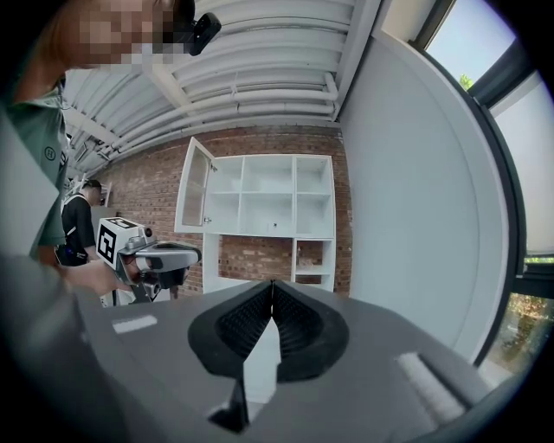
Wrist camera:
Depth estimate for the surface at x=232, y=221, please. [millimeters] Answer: approx. 1194 millimeters
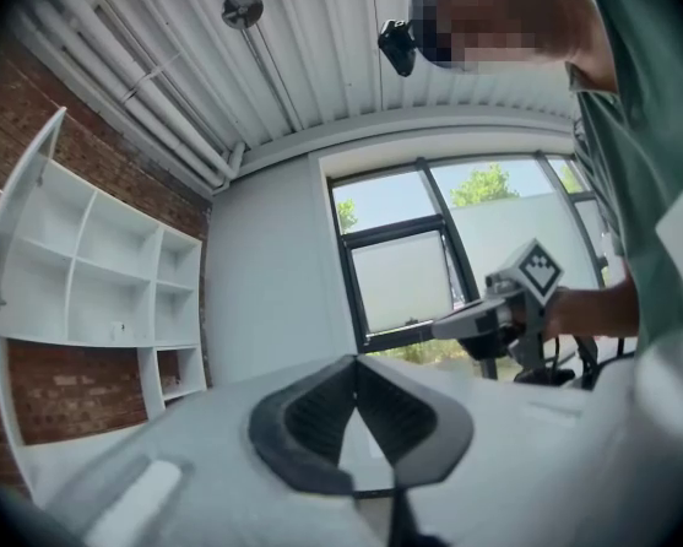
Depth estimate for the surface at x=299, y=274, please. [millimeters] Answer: approx. 1224 millimeters
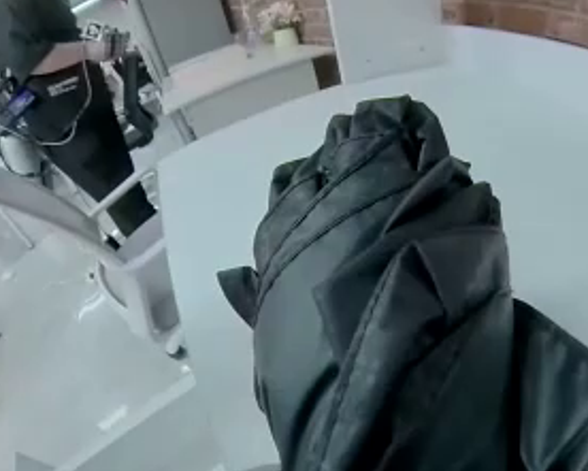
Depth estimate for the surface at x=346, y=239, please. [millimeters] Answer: approx. 87 millimeters
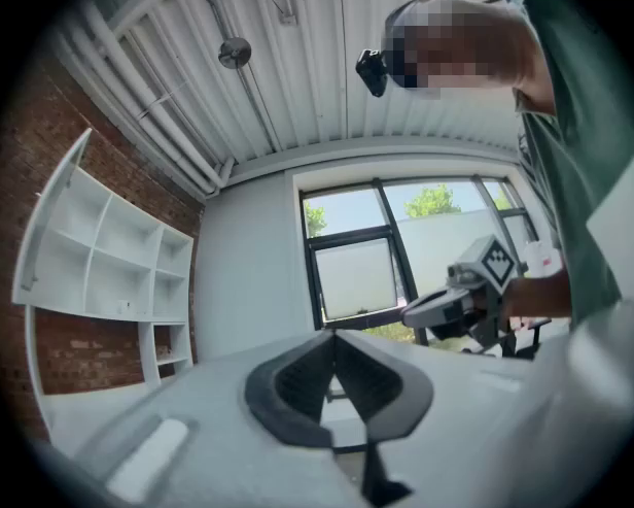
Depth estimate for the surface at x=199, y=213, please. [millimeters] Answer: approx. 1545 millimeters
